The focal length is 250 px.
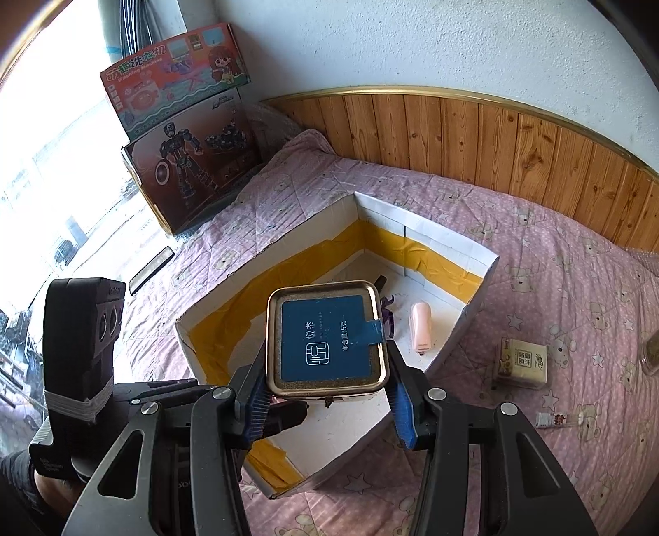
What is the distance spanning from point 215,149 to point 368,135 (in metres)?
0.492

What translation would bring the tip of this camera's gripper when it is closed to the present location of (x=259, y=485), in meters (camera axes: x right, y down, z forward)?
(-0.051, 0.112, 0.003)

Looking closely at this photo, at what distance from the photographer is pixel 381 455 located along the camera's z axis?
0.748ft

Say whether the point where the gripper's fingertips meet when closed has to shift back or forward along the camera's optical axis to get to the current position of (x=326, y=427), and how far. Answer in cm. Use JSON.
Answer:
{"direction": "forward", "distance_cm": 13.4}

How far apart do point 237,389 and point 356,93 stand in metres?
0.709

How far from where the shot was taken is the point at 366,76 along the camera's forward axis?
48.7cm

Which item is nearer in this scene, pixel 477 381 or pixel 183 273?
pixel 477 381

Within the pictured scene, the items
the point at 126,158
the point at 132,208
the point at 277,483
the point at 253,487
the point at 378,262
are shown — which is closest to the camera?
the point at 277,483

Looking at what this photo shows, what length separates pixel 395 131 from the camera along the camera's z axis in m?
0.564

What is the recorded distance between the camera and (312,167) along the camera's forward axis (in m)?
0.705

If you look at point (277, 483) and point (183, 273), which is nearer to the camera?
point (277, 483)

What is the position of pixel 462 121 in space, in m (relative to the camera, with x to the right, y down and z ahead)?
(0.298, -0.355, 0.429)

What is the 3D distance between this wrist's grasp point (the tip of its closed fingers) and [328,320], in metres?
0.034

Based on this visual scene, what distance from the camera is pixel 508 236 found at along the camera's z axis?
39.2cm

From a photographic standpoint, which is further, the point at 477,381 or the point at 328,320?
the point at 477,381

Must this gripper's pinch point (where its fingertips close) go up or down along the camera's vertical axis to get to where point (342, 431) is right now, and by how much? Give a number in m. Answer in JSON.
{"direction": "down", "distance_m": 0.139}

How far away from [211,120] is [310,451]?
2.913 ft

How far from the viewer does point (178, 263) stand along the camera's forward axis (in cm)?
55.9

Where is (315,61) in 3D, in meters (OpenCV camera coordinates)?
(-0.040, -0.620, 0.522)

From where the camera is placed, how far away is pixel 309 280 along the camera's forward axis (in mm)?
382

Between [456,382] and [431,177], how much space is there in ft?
1.629

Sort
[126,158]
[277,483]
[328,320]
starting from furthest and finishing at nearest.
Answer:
[126,158]
[277,483]
[328,320]

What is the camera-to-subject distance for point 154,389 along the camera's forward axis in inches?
5.45

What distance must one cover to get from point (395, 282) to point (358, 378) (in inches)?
12.16

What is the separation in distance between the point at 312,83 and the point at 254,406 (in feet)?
2.658

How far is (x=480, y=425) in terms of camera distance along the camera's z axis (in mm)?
61

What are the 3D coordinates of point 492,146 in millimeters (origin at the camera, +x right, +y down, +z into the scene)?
(366, -297, 424)
